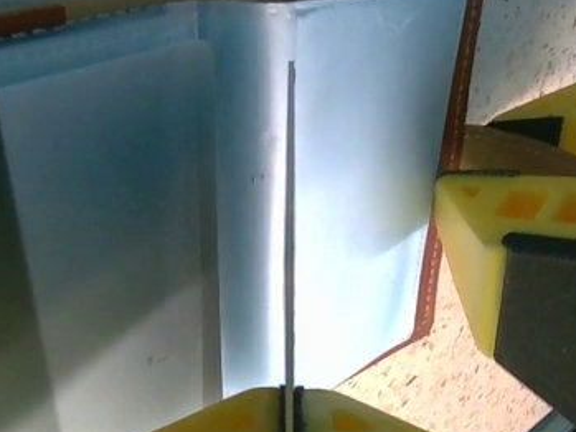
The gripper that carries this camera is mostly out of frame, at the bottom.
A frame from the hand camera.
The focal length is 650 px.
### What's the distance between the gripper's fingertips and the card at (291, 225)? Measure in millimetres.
41

